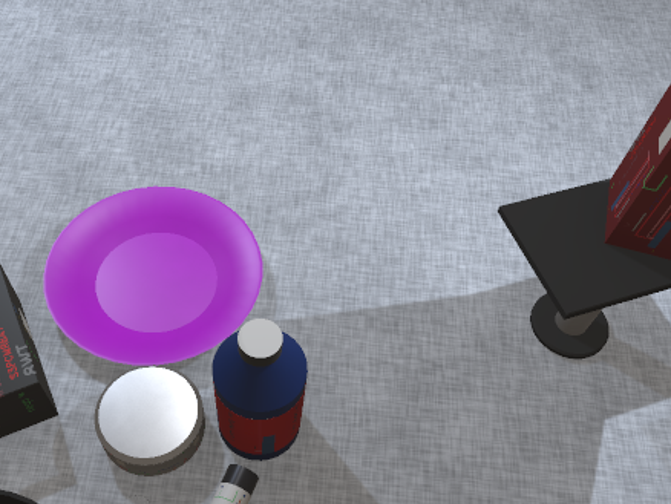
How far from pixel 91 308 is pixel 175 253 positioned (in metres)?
0.10

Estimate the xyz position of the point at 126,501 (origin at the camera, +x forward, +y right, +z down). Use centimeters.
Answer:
(52.8, -16.3, 19.3)

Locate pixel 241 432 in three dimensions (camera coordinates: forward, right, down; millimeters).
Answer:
(517, -71, 135)

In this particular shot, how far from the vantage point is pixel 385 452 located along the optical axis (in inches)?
22.65

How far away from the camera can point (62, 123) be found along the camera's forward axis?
0.76 meters

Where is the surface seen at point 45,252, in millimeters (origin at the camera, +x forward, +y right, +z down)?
(659, -275, 0)

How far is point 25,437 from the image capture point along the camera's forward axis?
1.810ft

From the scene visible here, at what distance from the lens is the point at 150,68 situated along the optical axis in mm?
820

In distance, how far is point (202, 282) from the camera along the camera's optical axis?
2.137ft

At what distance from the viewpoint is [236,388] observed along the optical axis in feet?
1.57

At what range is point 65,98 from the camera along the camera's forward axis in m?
0.78

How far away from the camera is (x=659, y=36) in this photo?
93.4cm

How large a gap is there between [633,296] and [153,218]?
42.6 cm

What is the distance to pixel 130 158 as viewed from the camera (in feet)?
2.42

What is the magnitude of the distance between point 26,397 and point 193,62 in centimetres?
45.8
